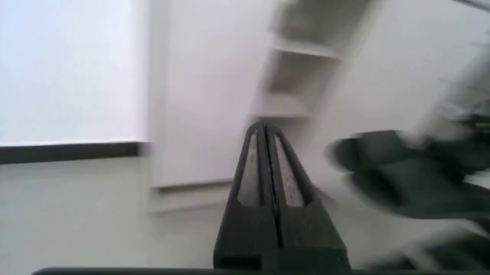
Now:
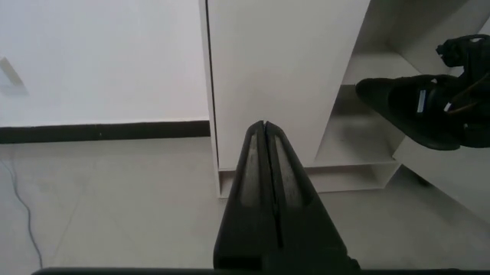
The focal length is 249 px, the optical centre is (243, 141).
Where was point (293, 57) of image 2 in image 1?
[216, 100]
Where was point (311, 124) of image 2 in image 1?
[230, 143]
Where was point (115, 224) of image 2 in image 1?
[53, 249]
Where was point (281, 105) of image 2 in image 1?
[208, 132]
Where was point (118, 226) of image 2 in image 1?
[57, 250]
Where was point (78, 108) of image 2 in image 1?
out of view
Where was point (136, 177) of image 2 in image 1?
[69, 200]
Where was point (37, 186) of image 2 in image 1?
out of view
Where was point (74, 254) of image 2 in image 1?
out of view
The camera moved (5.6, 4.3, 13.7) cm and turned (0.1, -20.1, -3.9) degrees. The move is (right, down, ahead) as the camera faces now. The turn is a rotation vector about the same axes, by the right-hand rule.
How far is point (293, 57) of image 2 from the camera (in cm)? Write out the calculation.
In image 1: (216, 100)
Lens distortion: small
With the camera's turn undone = (216, 100) rotated by (-0.1, 20.1, 3.9) degrees = (308, 101)
Disparity in y = 101 - 57 = 44 px
Pixels from centre = 101 - 141 = -40 px
Depth = (focal length · move down - pixels from centre · move ahead) / disparity = (249 · 4.3 - (-40) · 13.7) / 44 = (1070.7 - (-548)) / 44 = 1618.7 / 44 = 36.8 cm
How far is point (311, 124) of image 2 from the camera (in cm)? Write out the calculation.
In image 1: (230, 143)
Lens distortion: small
With the camera's turn undone = (230, 143) rotated by (-0.1, 20.1, 3.9) degrees = (319, 146)
Disparity in y = 146 - 124 = 22 px
Pixels from centre = 146 - 141 = 5 px
Depth = (focal length · move down - pixels from centre · move ahead) / disparity = (249 · 4.3 - 5 · 13.7) / 22 = (1070.7 - 68.5) / 22 = 1002.2 / 22 = 45.6 cm
